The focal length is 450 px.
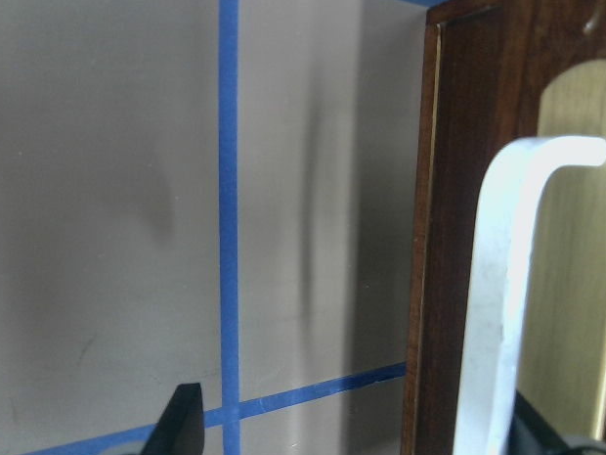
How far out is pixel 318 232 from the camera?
10.38 inches

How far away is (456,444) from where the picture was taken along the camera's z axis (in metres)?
0.130

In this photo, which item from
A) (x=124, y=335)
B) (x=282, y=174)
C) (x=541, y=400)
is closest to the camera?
(x=541, y=400)

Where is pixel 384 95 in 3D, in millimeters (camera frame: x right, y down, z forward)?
(49, -80, 274)

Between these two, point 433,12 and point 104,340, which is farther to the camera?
point 433,12

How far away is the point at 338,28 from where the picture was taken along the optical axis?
9.94 inches

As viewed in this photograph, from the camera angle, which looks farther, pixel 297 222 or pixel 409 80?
pixel 409 80

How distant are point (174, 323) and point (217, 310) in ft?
0.075

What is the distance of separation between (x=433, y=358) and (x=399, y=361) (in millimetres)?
25

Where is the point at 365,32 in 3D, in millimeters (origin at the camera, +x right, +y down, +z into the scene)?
(36, -112, 261)

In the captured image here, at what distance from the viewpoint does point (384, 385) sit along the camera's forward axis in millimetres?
305

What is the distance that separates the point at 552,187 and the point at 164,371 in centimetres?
19.3

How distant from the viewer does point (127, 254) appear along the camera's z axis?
214 mm

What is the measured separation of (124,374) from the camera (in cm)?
22.1

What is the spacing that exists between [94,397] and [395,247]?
7.49 inches

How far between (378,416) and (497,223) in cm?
22.6

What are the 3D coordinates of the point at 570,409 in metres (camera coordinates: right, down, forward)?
(0.091, 0.062, 0.153)

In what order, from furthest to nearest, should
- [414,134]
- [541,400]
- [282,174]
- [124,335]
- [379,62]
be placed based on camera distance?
[414,134]
[379,62]
[282,174]
[124,335]
[541,400]

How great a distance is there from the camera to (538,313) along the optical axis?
0.158 metres

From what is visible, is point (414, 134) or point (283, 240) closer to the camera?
point (283, 240)

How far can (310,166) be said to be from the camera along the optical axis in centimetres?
25.5

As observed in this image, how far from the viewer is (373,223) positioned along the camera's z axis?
28.3 cm

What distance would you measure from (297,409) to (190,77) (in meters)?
0.197
